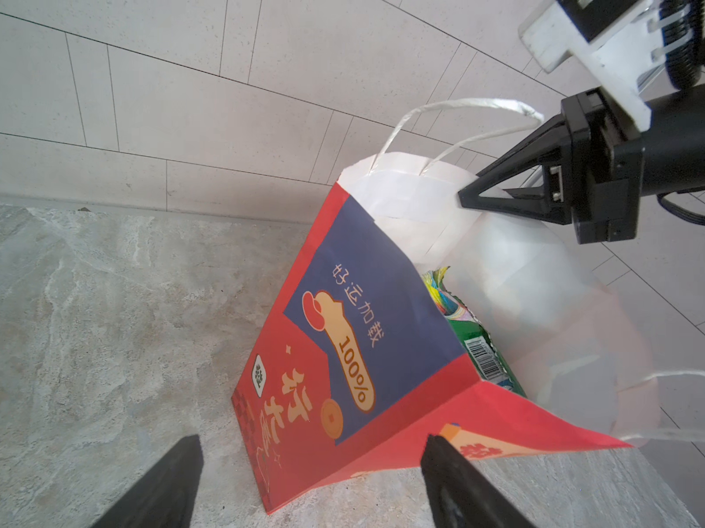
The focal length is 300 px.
- The spot at pixel [257, 332] or the spot at pixel [433, 510]: which one is farther away from the camera?
(A) the spot at pixel [257, 332]
(B) the spot at pixel [433, 510]
- (A) the spot at pixel [257, 332]
- how far apart the spot at pixel [196, 38] and the spot at pixel [629, 293]
(A) 1.704 meters
(B) 0.862 meters
- (B) 0.862 meters
- I'm trying to tell which is farther from the camera, the spot at pixel [629, 293] or the spot at pixel [42, 503].
(A) the spot at pixel [42, 503]
(B) the spot at pixel [629, 293]
- (B) the spot at pixel [629, 293]
- Say the depth of the spot at pixel [196, 38].
(A) 0.347 meters
(B) 0.041 meters
(C) 0.171 meters
(D) 0.084 meters
- (A) 0.347 meters
- How far away from the viewer does the spot at pixel [4, 177] sit?
(A) 0.223 meters
(B) 0.529 meters
(C) 0.343 meters
- (C) 0.343 meters
- Give me the depth of the spot at pixel [203, 506].
(A) 0.345 meters
(B) 0.240 meters
- (B) 0.240 meters
- How much distance lies between the spot at pixel [257, 332] and the spot at pixel [4, 177], point to point?
(A) 0.090 meters
(B) 0.397 meters
(C) 0.242 meters
(D) 0.148 meters
- (B) 0.397 meters
